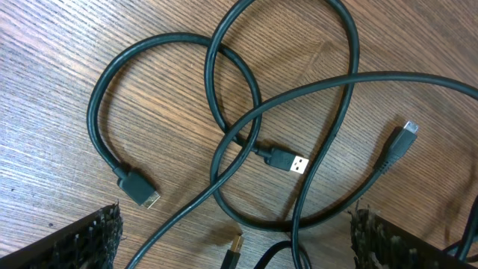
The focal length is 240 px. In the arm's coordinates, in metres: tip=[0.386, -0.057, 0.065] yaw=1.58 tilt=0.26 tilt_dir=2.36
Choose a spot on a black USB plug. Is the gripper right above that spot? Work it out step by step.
Black USB plug: pixel (133, 183)
Spot straight below the gripper: (219, 159)
Error right in the image: about -0.055 m
Error up in the image: about -0.014 m
Image right, in the arm's axes = (cos(yaw), sin(yaw)) = (cos(1.58), sin(1.58)) = (-0.009, 1.000)
Image up, in the arm's axes = (-sin(yaw), cos(yaw)) = (-1.000, -0.009)
Move = error right * image right + error up * image up = -0.055 * (-0.009, 1.000) + (-0.014) * (-1.000, -0.009) = (0.014, -0.055) m
New position = tip + move = (0.386, -0.057) + (0.014, -0.055) = (0.400, -0.112) m
Length of the move = sqrt(0.014^2 + (-0.055)^2) = 0.057 m
Lined up (within 0.02 m)? 0.057 >= 0.02, so no
